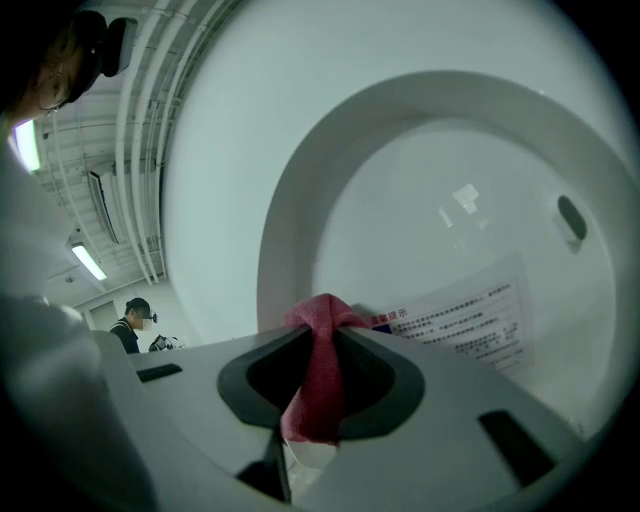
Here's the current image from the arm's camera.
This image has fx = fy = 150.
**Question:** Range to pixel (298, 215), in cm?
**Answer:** I'd estimate 15.7 centimetres.

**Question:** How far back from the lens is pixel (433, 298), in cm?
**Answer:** Roughly 10.4 centimetres.

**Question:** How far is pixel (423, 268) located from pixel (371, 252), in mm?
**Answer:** They're about 46 millimetres apart.

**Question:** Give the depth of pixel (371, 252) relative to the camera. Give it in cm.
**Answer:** Pixel (371, 252) sits about 13.2 centimetres away.

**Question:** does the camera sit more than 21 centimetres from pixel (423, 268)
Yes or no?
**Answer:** No.

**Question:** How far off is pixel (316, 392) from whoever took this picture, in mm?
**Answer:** About 82 millimetres.

